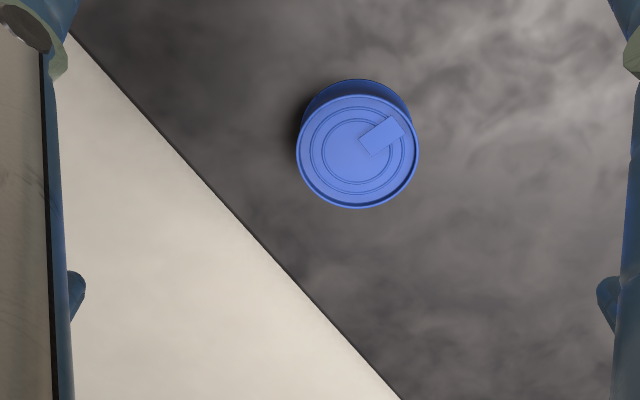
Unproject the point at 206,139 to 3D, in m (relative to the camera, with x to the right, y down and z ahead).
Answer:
(-0.074, -0.039, 0.348)

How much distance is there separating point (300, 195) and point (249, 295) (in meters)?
0.107

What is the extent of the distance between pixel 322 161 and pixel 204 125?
0.084 metres

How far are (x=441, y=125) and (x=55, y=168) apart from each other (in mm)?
298

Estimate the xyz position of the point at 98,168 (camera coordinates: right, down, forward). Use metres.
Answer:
(-0.156, -0.022, 0.378)

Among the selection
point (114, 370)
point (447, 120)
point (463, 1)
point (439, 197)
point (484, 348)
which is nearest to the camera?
point (463, 1)

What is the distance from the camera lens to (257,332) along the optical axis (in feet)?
1.442

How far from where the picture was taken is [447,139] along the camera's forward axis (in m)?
0.340

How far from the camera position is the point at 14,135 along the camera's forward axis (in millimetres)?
57

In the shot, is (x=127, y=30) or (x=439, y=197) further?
(x=439, y=197)

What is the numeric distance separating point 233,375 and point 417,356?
0.159 metres

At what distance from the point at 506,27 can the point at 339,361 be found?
0.289 metres

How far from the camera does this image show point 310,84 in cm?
32.8

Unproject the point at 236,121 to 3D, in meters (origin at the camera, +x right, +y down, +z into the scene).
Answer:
(-0.053, -0.050, 0.341)

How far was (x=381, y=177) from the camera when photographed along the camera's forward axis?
32.1cm

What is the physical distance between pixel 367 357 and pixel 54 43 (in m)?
0.389

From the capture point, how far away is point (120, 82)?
33.3cm

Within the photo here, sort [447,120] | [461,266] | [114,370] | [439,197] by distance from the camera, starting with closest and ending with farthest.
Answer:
[447,120], [439,197], [461,266], [114,370]

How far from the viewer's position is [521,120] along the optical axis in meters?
0.332

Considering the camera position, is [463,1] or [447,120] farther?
[447,120]

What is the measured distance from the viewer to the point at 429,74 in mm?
322

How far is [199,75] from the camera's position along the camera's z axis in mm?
329
